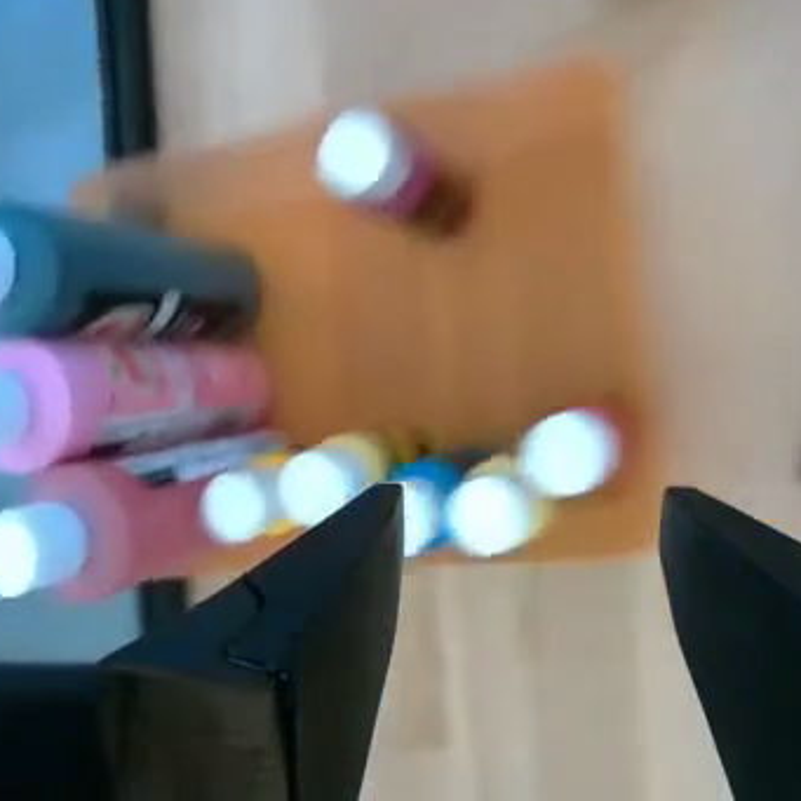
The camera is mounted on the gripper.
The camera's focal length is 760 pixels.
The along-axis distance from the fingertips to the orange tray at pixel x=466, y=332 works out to 25.1 cm.
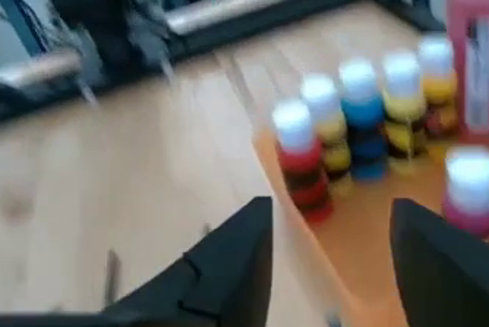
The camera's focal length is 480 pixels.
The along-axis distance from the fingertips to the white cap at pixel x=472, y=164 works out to 14.3 cm.
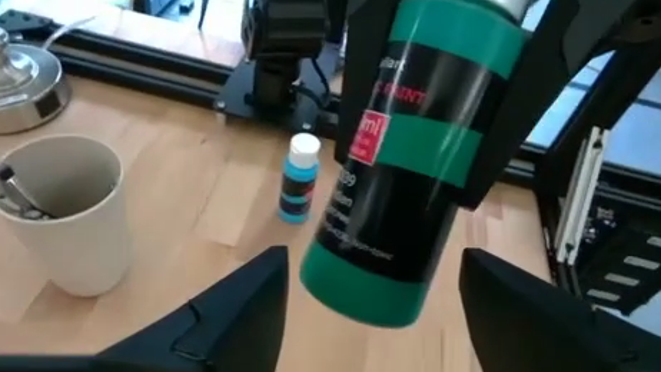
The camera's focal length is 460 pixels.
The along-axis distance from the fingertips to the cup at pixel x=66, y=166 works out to 23.9 cm.
